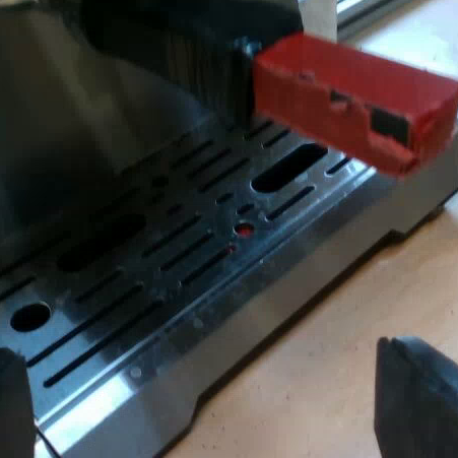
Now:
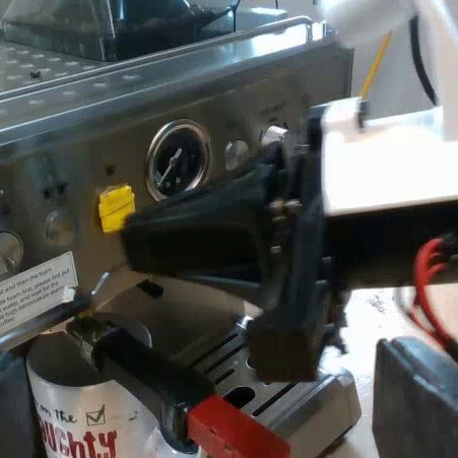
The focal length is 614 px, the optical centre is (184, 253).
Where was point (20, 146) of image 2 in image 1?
out of view
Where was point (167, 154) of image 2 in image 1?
out of view
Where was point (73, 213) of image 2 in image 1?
out of view
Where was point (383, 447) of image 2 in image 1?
on the gripper
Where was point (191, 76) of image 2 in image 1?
out of view
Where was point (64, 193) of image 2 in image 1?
out of view
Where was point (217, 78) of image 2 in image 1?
out of view
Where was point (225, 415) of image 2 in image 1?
[328, 53]
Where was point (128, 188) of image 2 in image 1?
out of view
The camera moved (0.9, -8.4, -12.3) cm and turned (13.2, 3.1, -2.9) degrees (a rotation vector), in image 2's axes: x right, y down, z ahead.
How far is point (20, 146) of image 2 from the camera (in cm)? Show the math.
Same point in image 1: out of view, so can't triangulate
Depth by eye ≈ 25.5 cm
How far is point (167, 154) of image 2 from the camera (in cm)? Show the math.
Same point in image 1: out of view, so can't triangulate
Depth by eye ≈ 31.7 cm
